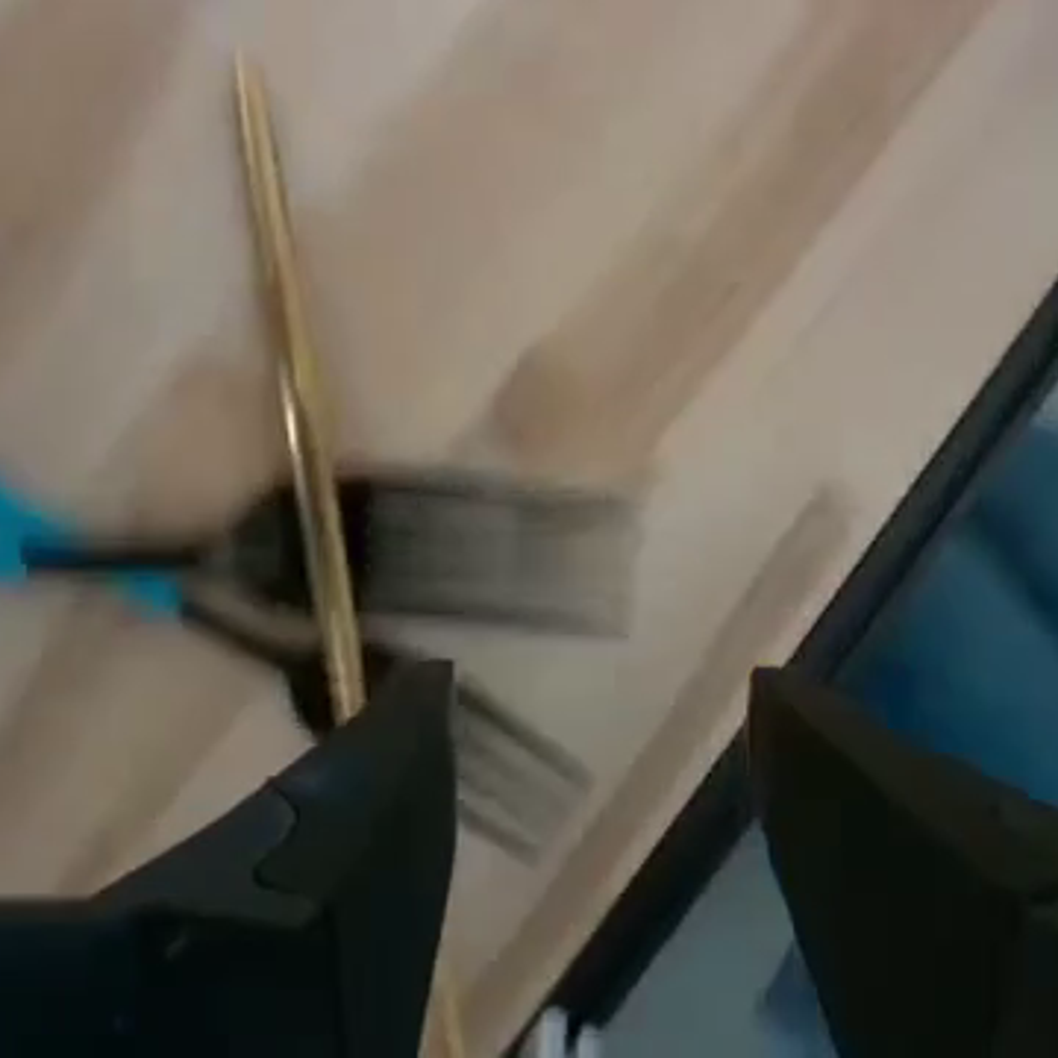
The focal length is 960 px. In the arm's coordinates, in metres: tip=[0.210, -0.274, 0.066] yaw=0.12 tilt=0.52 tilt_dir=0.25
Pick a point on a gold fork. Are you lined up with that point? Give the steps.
Gold fork: at (310, 459)
Going straight down, the gripper lands at: (388, 554)
Gap right in the image ≈ -0.013 m
Gap up in the image ≈ 0.018 m
Image right, in the arm's axes = (cos(yaw), sin(yaw)) = (cos(0.12), sin(0.12)) = (0.993, 0.120)
Image up, in the arm's axes = (-sin(yaw), cos(yaw)) = (-0.120, 0.993)
Move = gap right × image right + gap up × image up = -0.013 × (0.993, 0.120) + 0.018 × (-0.120, 0.993) = (-0.015, 0.016) m
New position = tip + move = (0.210, -0.274) + (-0.015, 0.016) = (0.195, -0.258) m
Distance to move = √((-0.015)² + 0.016²) = 0.022 m
Lined up (within 0.02 m)? 0.022 ≥ 0.02, so no
